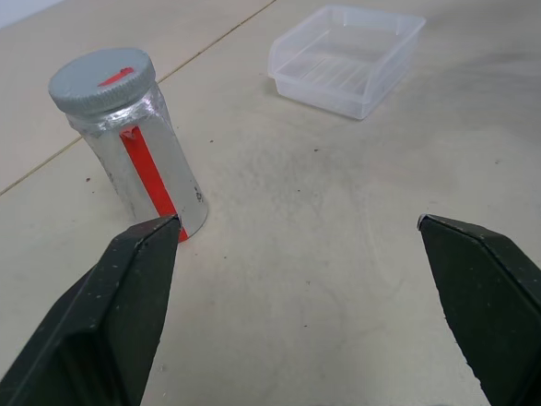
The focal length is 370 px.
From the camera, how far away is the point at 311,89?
11.62 inches

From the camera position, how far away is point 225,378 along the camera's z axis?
0.555 ft

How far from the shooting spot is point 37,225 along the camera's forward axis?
257 mm

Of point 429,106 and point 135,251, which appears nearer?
point 135,251

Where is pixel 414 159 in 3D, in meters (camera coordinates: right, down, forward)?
(0.099, -0.030, 0.248)

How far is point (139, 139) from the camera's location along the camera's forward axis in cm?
17.5

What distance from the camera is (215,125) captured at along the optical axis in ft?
1.02

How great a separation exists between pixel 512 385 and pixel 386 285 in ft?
0.41

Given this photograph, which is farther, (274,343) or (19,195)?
(19,195)

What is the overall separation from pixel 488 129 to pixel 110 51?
0.817 feet

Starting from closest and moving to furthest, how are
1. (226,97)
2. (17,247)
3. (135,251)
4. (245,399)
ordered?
(135,251), (245,399), (17,247), (226,97)

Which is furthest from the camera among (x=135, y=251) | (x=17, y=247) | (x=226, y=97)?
(x=226, y=97)

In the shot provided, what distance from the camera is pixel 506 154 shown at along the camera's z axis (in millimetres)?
237

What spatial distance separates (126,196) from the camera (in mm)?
200

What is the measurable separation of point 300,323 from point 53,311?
13.8 cm

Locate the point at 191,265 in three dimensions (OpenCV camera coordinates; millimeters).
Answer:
(-47, 37, 217)

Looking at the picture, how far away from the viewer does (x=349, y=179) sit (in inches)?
9.59

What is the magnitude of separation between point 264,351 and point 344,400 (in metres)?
0.04

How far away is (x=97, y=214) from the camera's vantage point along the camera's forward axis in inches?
10.06

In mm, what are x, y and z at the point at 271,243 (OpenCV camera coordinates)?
(1, 24, 219)

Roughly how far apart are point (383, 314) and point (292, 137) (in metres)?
0.15

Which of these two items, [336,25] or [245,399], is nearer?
[245,399]

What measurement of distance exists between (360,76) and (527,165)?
15.2 cm
